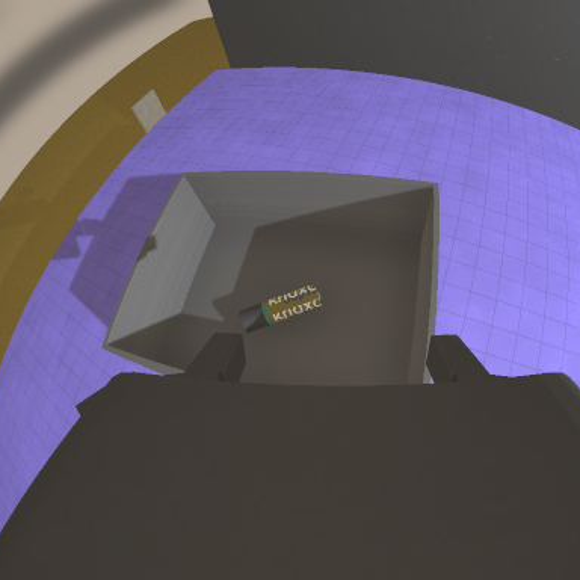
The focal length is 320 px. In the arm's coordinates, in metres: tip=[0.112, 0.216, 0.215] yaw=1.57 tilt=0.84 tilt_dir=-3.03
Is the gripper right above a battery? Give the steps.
Battery: at (280, 308)
Where the gripper would land, going straight down: (354, 402)
Error right in the image ≈ -0.060 m
Error up in the image ≈ 0.076 m
Image right, in the arm's axes = (cos(yaw), sin(yaw)) = (cos(1.57), sin(1.57)) = (0.001, 1.000)
Image up, in the arm's axes = (-sin(yaw), cos(yaw)) = (-1.000, 0.001)
Move = error right * image right + error up * image up = -0.060 * (0.001, 1.000) + 0.076 * (-1.000, 0.001) = (-0.076, -0.060) m
Target = tip + move = (0.112, 0.216) + (-0.076, -0.060) = (0.036, 0.156) m
Distance to move = sqrt((-0.076)^2 + (-0.060)^2) = 0.097 m
Lined up (within 0.02 m)? 0.097 >= 0.02, so no
